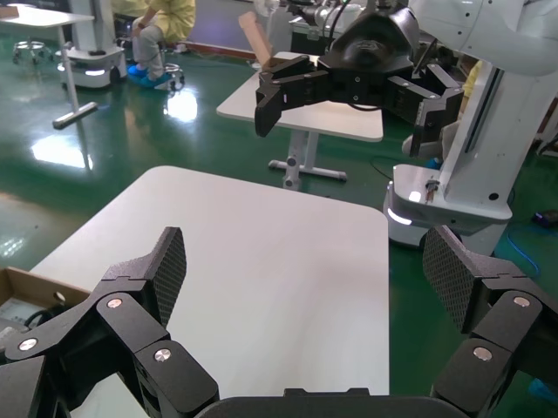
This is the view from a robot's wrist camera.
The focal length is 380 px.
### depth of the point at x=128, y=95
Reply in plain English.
Close to 354 cm.

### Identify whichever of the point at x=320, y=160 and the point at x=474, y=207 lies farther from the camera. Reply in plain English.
Looks like the point at x=320, y=160.

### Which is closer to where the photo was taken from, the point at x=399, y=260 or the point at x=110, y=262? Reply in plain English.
Closer: the point at x=110, y=262

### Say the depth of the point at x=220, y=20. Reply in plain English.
464 cm.

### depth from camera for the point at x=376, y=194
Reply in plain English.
Around 250 cm.

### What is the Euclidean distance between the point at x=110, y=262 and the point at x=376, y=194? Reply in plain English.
I'd say 208 cm.

